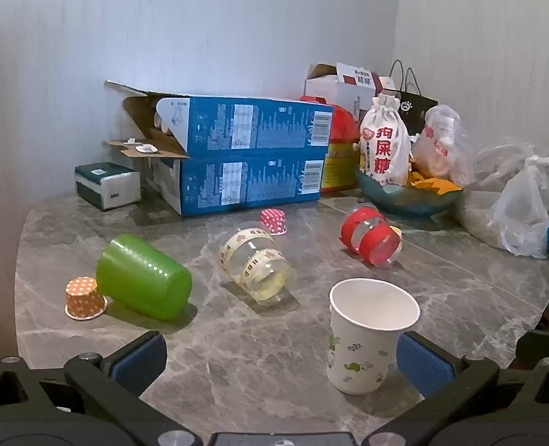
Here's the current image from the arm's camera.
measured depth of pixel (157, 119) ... 0.715 meters
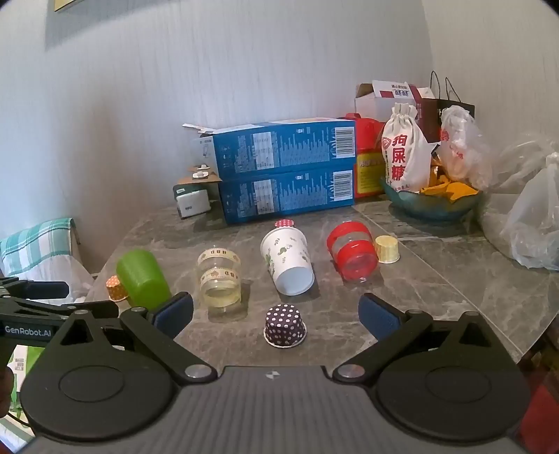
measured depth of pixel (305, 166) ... 0.551 meters
